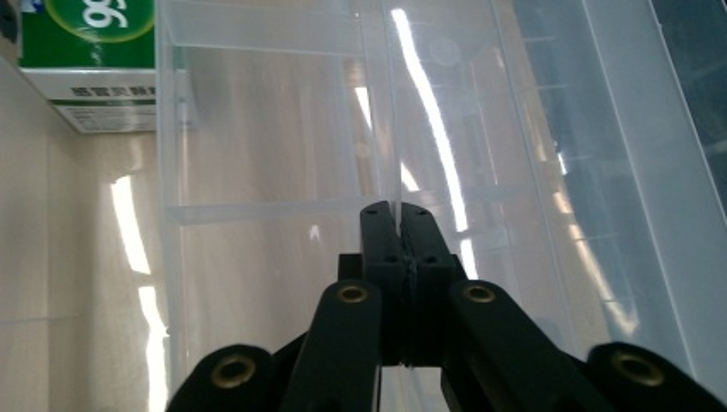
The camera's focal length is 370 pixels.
the spot at x=129, y=170 camera depth	26.2 cm
sensor-to-spot at x=127, y=299 distance	24.6 cm
which farther the spot at x=132, y=270 vs the spot at x=326, y=357	the spot at x=132, y=270
more distant: the spot at x=112, y=344 or the spot at x=48, y=38	the spot at x=112, y=344
